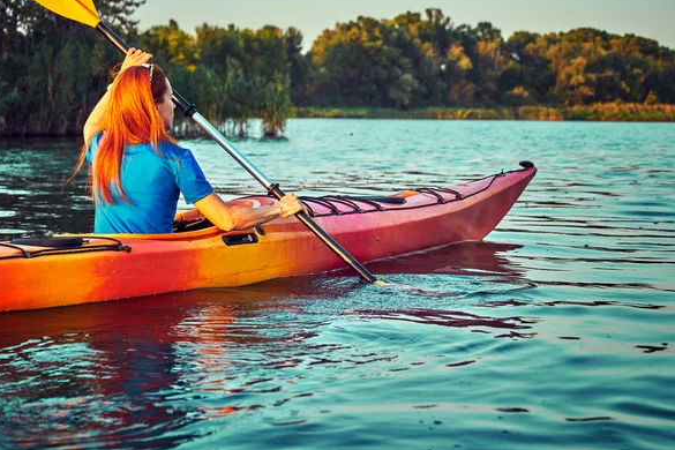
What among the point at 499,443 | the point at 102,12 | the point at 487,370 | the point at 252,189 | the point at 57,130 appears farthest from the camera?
the point at 102,12

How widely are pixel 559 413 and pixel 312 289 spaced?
2439mm

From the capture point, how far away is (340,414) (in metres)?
3.06

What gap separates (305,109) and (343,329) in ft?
220

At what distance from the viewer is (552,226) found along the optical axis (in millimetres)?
8051

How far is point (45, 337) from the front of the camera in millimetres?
4082

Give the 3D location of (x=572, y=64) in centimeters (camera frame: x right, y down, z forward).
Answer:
(1983, -1356, 7561)

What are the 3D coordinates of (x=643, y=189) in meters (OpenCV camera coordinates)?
(3.83, -0.44, 11.23)

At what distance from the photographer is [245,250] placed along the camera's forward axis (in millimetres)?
5361

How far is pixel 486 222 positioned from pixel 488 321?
298 cm

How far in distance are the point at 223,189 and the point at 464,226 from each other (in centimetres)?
448

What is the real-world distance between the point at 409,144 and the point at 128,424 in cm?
2163

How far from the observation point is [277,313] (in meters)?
4.63

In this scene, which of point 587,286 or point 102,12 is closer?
point 587,286

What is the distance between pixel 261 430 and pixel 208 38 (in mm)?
66188

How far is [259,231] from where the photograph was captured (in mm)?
5485

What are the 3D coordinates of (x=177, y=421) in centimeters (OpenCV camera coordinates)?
(-53, 65, 296)

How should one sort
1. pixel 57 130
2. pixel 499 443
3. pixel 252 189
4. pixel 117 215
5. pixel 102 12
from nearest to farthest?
1. pixel 499 443
2. pixel 117 215
3. pixel 252 189
4. pixel 57 130
5. pixel 102 12

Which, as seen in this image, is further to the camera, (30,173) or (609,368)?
(30,173)

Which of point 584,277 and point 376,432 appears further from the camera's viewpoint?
point 584,277

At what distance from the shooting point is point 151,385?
333 cm

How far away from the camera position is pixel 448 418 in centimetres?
305

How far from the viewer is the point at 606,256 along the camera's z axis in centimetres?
642
